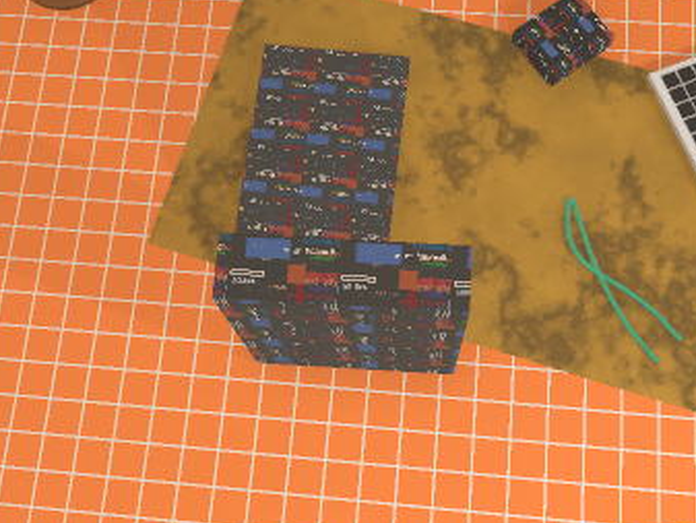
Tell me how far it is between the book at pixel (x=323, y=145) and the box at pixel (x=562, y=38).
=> About 0.29 m apart.
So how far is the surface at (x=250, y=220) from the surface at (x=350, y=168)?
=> Roughly 0.12 m.
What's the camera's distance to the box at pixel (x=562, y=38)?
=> Maybe 1.22 m.
